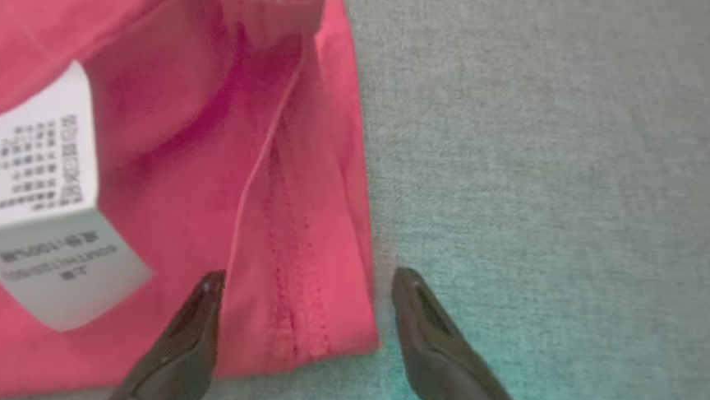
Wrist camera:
Prompt: Next: depth of point (x=672, y=30) minus depth of point (x=164, y=237). I need it in meters. No need to be exact.
Response: The extra depth of point (x=672, y=30) over point (x=164, y=237) is 0.06 m.

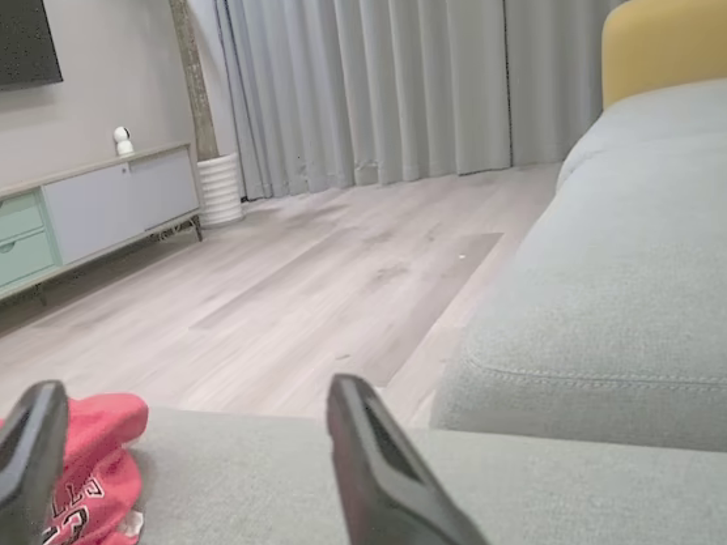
Prompt: Next: depth of point (x=175, y=126) minus depth of point (x=608, y=230). I need it in meters. No need to be exact.
Response: The extra depth of point (x=175, y=126) over point (x=608, y=230) is 2.83 m.

